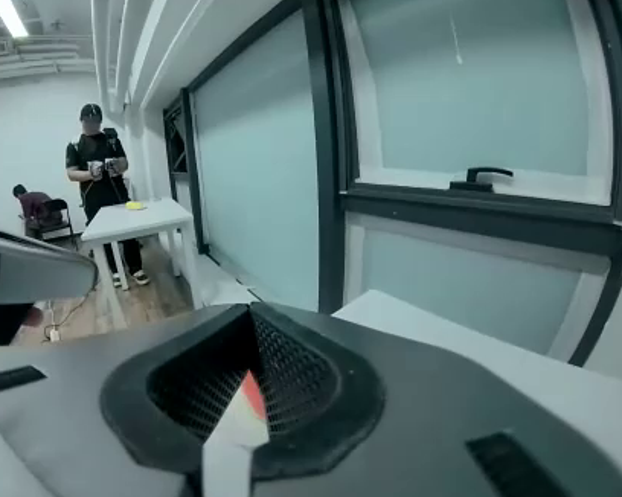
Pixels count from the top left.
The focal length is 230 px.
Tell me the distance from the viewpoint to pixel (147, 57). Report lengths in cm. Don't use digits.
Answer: one hundred eleven centimetres
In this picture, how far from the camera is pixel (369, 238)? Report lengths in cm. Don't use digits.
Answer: ninety-one centimetres
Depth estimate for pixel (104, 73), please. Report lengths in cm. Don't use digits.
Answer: one hundred twelve centimetres
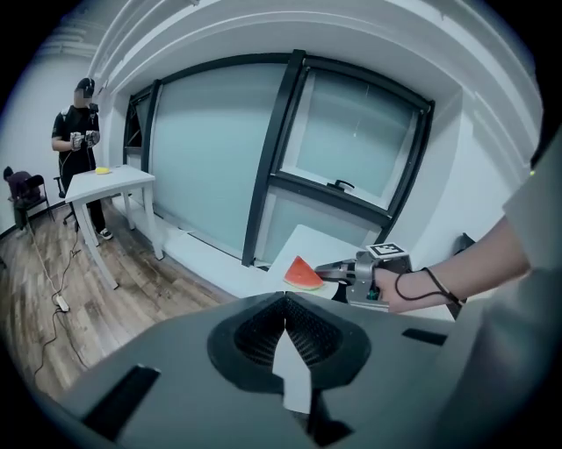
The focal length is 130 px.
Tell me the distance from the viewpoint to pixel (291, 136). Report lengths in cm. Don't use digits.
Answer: seventy-five centimetres
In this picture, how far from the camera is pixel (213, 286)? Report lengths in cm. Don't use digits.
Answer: ninety-five centimetres
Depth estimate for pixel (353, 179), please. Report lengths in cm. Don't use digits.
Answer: seventy-five centimetres
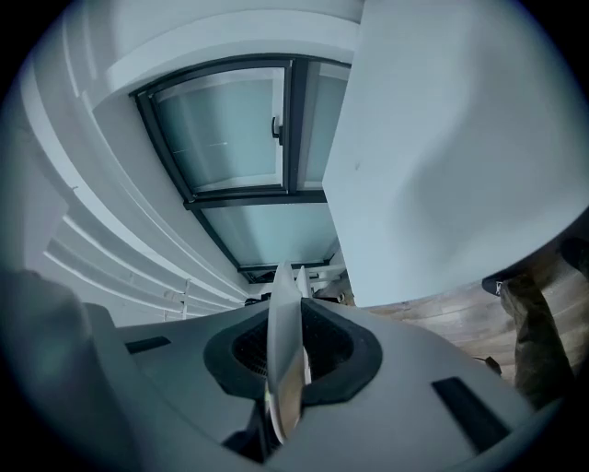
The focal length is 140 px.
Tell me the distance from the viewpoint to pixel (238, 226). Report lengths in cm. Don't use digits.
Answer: one hundred forty-two centimetres
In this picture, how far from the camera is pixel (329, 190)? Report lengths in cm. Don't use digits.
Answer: sixty-one centimetres
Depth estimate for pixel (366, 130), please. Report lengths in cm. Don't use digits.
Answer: twenty-nine centimetres
